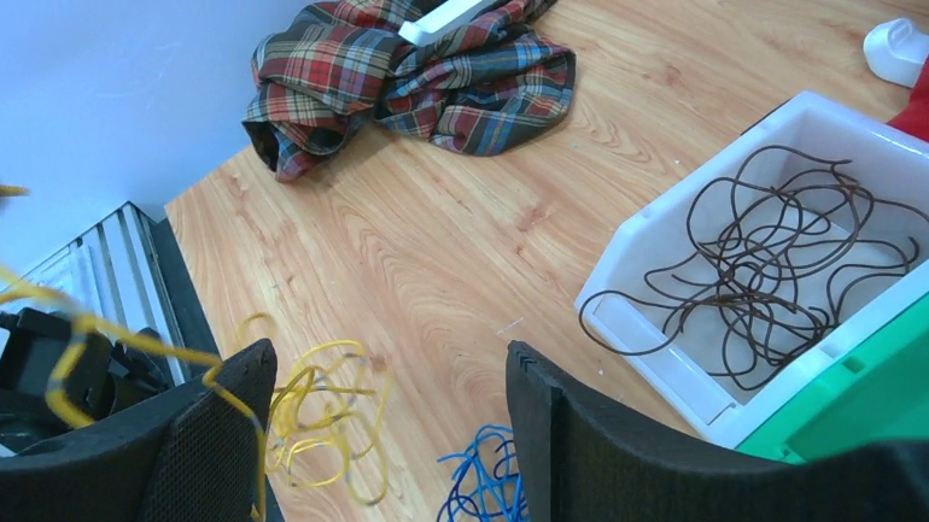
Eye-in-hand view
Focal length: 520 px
1. Should the hand be moved left or right to match up with the white plastic bin at pixel (813, 125)?
right
2. Measured only along the gripper's pointing direction, how far away from the fingertips is the white plastic bin at pixel (813, 125)? Give it in centimetres. Just the number.
18.7
